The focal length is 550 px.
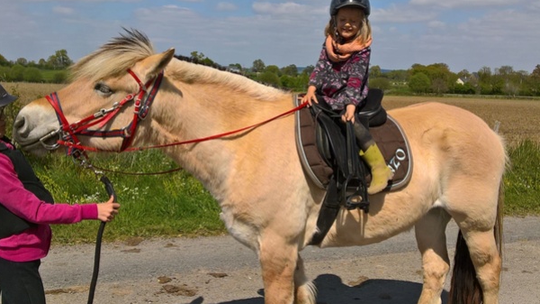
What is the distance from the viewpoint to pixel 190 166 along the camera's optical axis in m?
3.59

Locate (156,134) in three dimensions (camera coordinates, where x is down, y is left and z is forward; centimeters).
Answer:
(-11, 73, 351)

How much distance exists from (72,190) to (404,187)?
18.4 feet

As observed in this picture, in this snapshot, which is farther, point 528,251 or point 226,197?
point 528,251

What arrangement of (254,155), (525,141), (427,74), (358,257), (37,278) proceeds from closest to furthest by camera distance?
(37,278) < (254,155) < (358,257) < (525,141) < (427,74)

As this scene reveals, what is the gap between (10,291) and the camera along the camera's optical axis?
2.90m

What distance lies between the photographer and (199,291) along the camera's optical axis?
16.9 ft

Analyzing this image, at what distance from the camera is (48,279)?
5234 millimetres

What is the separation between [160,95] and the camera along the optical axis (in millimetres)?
3427

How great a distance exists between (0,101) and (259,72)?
2.84m

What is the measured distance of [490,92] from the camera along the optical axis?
65570mm

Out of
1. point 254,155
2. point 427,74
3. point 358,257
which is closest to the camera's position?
point 254,155

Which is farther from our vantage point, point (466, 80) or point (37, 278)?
point (466, 80)

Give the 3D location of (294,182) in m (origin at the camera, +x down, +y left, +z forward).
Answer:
(0.20, -0.16, 3.51)

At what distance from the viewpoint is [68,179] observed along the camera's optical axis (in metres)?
8.14

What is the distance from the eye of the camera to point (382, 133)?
387cm

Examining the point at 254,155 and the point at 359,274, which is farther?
the point at 359,274

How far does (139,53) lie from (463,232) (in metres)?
2.76

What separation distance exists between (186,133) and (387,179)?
1.36 m

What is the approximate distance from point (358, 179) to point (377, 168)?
0.17 m

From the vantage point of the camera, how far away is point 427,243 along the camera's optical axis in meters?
4.51

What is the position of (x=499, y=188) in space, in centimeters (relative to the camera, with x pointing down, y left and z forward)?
(29, -183, 438)

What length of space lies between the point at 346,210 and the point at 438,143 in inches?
35.6
